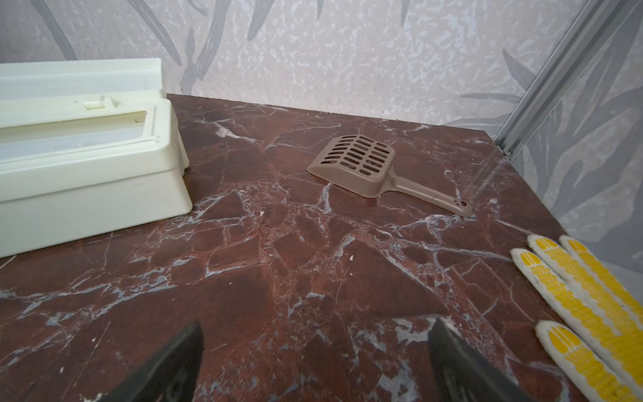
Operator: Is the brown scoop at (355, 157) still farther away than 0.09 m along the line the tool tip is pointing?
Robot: Yes
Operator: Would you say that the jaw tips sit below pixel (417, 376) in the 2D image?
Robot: No
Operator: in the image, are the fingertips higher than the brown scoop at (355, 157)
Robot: No
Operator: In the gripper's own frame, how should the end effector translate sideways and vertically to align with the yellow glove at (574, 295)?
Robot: Right 0.229 m, down 0.069 m
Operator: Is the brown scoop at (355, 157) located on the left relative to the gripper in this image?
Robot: No
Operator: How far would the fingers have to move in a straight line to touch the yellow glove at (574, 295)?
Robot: About 0.253 m
